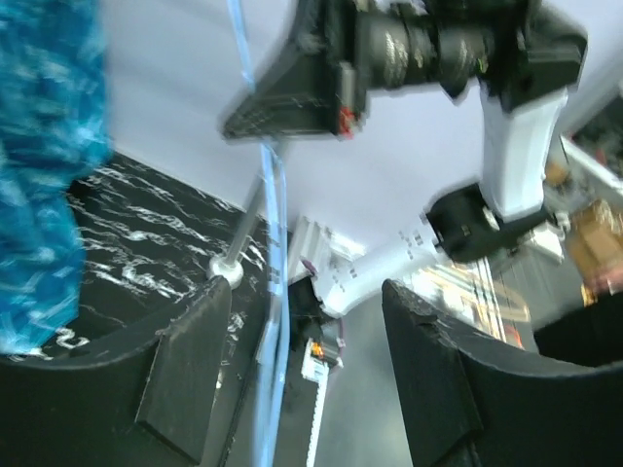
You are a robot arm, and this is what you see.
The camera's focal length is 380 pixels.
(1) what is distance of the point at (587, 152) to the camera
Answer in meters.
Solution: It's about 0.798 meters away.
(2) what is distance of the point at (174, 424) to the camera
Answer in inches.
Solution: Estimated at 3.5 inches.
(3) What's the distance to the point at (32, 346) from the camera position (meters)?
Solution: Looks like 0.502 meters.
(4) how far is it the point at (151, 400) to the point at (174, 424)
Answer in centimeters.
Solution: About 1.7 centimeters.
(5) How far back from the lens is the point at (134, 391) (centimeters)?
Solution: Roughly 7.2 centimeters from the viewpoint.
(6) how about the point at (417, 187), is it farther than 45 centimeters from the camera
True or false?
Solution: true
